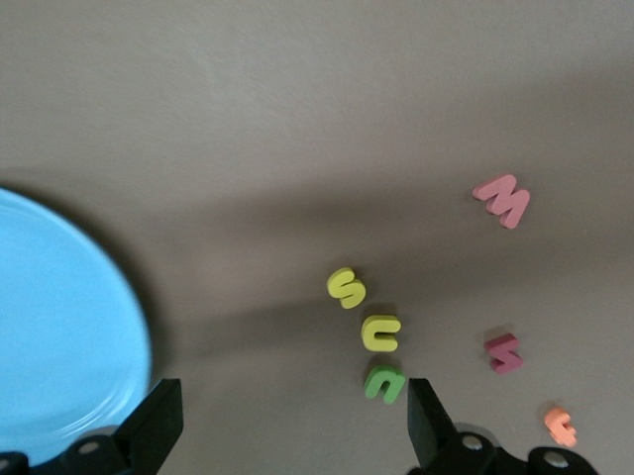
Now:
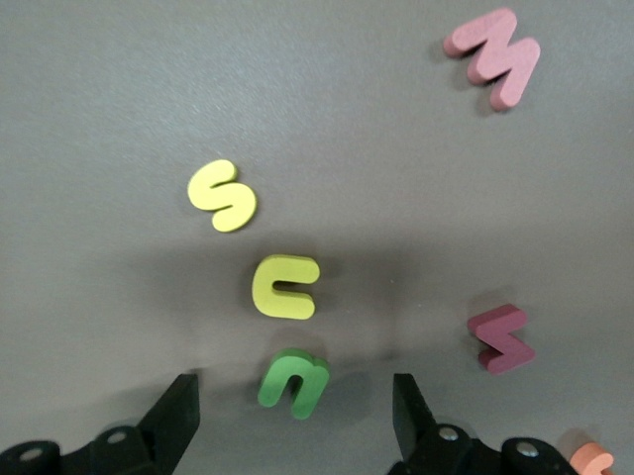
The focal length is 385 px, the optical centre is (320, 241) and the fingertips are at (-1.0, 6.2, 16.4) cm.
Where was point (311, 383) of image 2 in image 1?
[395, 384]
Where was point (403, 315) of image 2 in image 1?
[446, 343]
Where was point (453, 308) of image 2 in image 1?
[475, 337]
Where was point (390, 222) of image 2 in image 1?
[439, 292]
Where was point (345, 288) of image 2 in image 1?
[413, 331]
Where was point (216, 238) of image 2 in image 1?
[341, 309]
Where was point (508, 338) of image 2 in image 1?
[508, 354]
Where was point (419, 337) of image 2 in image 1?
[455, 354]
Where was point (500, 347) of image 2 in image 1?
[503, 359]
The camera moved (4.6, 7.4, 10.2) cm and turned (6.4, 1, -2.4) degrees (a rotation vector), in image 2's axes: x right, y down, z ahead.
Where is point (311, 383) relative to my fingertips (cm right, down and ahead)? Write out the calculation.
In image 1: (395, 384)
Lens distortion: small
Without the rotation = (395, 384) rotated by (-6.4, -1, 2.4) degrees = (384, 438)
Shift in x = 384 - 311 = 73 px
Pixels from centre = 384 - 320 = 64 px
Depth = (focal length × move right - pixels from centre × move ahead) / shift = (385 × 4.6 - 64 × 10.2) / 73 = (1771 - 652.8) / 73 = 1118.2 / 73 = 15.3 cm
Right of the camera = (x - centre x) × depth / focal length = (311 - 320) × 15.3 / 385 = -0.4 cm
Down from the camera = (y - centre y) × depth / focal length = (383 - 241) × 15.3 / 385 = 5.6 cm
Offset = (right, down, depth) - fingertips = (-0.4, 5.6, 15.3) - (-1.0, 6.2, 16.4) = (0.6, -0.6, -1.1) cm
Between the fingers? yes
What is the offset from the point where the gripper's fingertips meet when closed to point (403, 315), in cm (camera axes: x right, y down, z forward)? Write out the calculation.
In image 1: (446, 343)
Lens distortion: small
Without the rotation = (446, 343) rotated by (-6.4, -1, 2.4) degrees = (438, 395)
Shift in y = 395 - 315 = 80 px
Pixels from centre = 395 - 241 = 154 px
Depth = (focal length × move down - pixels from centre × move ahead) / shift = (385 × 7.4 - 154 × 10.2) / 80 = (2849 - 1570.8) / 80 = 1278.2 / 80 = 16.0 cm
Right of the camera = (x - centre x) × depth / focal length = (403 - 320) × 16.0 / 385 = 3.4 cm
Down from the camera = (y - centre y) × depth / focal length = (315 - 241) × 16.0 / 385 = 3.1 cm
Offset = (right, down, depth) - fingertips = (3.4, 3.1, 16.0) - (-1.0, 6.2, 16.4) = (4.4, -3.1, -0.4) cm
Between the fingers? no
